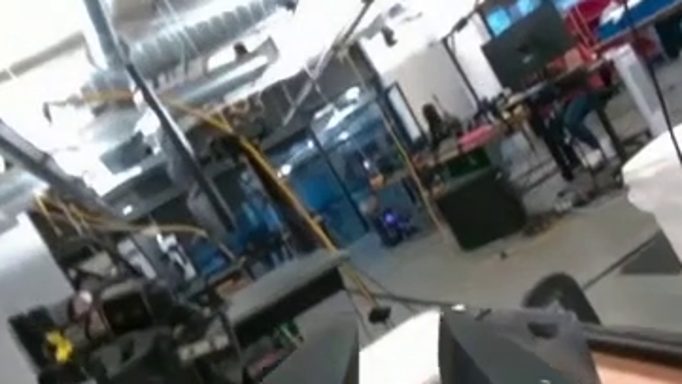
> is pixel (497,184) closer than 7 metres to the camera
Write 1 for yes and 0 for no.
1
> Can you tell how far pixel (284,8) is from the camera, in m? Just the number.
4.78
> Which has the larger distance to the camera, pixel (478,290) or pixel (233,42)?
pixel (233,42)
